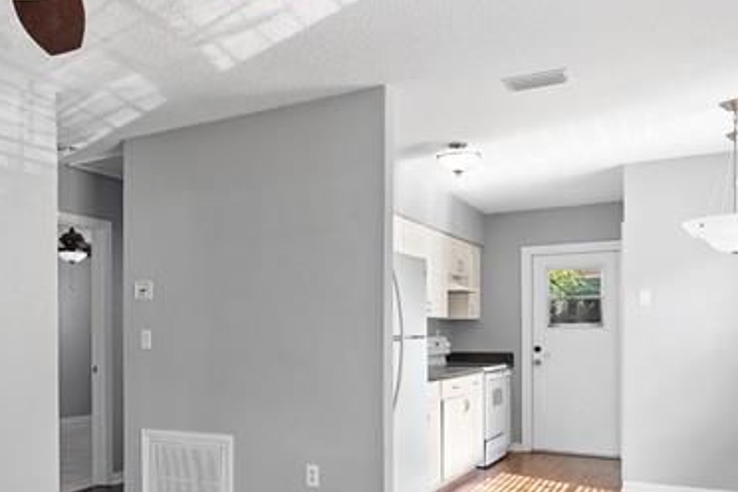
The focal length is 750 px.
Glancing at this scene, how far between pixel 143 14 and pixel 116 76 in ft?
2.50

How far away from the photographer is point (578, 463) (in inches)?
283

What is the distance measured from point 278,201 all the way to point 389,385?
3.97ft

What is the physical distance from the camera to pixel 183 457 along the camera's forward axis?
171 inches

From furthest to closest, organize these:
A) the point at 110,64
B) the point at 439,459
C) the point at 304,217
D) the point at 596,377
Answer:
the point at 596,377, the point at 439,459, the point at 304,217, the point at 110,64

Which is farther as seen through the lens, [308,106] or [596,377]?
[596,377]

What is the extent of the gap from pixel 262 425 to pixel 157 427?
77cm

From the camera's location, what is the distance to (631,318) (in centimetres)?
612

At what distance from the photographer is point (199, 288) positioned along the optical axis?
4.43 m

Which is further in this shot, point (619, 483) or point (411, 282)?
point (619, 483)

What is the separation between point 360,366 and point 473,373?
9.01ft

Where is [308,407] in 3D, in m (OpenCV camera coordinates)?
(-0.34, 0.89, 4.07)

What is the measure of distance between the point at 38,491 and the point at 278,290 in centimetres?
169

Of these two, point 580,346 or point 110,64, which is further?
point 580,346

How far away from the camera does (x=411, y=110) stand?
14.9 ft

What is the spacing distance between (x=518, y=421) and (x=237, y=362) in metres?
4.30

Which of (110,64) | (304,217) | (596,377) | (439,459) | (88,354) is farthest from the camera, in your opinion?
(88,354)

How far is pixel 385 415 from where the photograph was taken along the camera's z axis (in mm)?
3895

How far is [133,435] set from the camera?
4502mm

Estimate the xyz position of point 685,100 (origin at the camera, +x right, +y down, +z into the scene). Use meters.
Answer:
(1.65, -0.76, 4.61)

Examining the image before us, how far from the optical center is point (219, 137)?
14.8 ft

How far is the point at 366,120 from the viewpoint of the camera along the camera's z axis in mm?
4127

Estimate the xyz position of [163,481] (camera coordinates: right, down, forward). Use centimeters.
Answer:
(-126, 146, 438)
